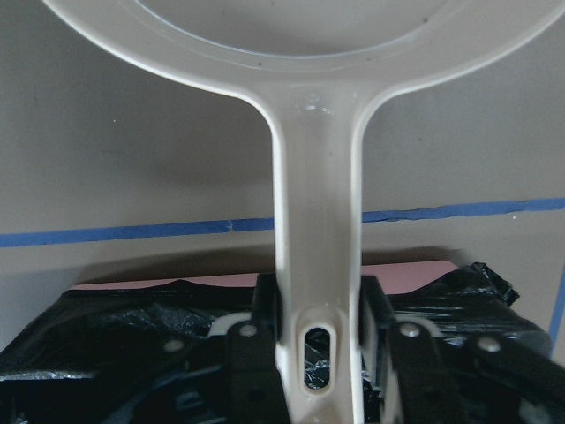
What depth would a depth sensor at the camera report for the point at column 455, row 230?
[1] 313mm
[2] 527mm
[3] 186mm
Answer: [1]
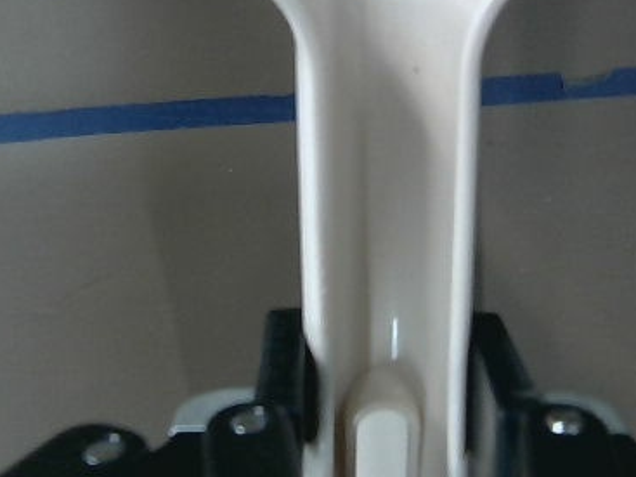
What depth would a depth sensor at the camera report for the point at column 272, row 415?
[1] 108mm
[2] 72mm
[3] 163mm
[4] 48mm
Answer: [1]
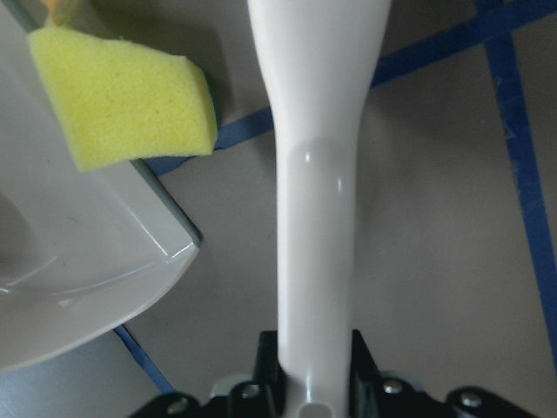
What depth would a depth sensor at the camera report for the point at column 445, row 393?
[1] 159mm
[2] 241mm
Answer: [2]
